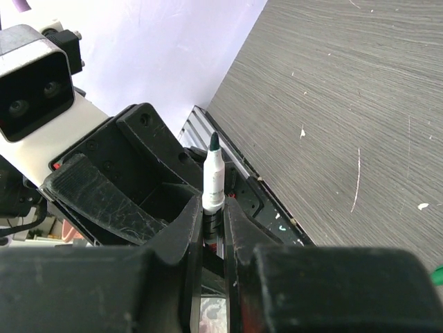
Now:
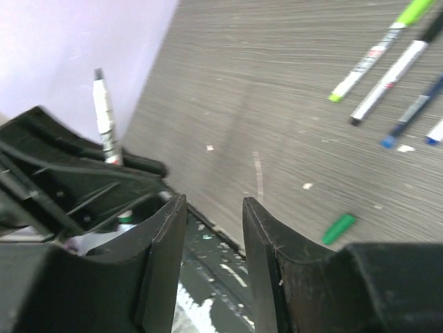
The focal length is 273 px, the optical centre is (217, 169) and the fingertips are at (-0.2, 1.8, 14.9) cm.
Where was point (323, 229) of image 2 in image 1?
[433, 263]
